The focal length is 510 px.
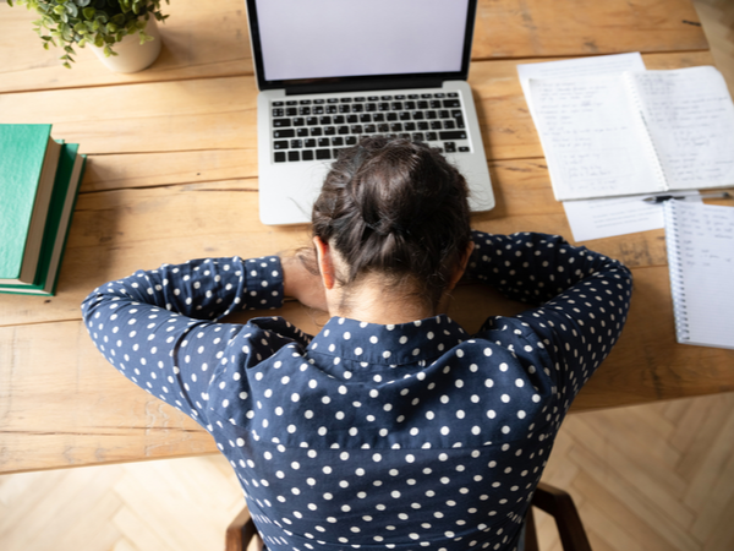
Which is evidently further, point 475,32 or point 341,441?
point 475,32

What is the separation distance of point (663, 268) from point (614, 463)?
2.55 ft

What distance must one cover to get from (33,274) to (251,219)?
341mm

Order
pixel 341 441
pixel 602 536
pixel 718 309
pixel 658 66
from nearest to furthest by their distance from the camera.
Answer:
pixel 341 441 < pixel 718 309 < pixel 658 66 < pixel 602 536

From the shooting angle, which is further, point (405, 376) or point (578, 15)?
point (578, 15)

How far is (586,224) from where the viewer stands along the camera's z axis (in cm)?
90

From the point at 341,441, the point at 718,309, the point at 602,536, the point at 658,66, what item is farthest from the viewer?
the point at 602,536

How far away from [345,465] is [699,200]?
801mm

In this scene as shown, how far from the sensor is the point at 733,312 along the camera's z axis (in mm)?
836

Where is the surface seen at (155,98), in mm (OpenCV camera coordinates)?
(-403, -338, 972)

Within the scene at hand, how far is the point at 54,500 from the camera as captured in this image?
1.35m

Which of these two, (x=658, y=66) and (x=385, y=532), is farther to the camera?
(x=658, y=66)

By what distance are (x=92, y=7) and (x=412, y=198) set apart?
2.18 feet

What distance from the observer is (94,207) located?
89 centimetres

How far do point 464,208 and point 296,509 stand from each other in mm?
411

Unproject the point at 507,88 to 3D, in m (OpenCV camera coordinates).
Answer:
(0.28, -0.37, 1.01)

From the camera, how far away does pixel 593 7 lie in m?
1.10

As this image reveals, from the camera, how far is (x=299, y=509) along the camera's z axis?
60 cm

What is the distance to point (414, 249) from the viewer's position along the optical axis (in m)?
0.56

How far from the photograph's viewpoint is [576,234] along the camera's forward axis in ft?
2.94

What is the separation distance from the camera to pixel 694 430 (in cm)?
145

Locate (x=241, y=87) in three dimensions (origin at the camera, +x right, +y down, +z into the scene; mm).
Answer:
(-244, -365, 989)

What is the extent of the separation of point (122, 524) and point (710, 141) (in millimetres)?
1606
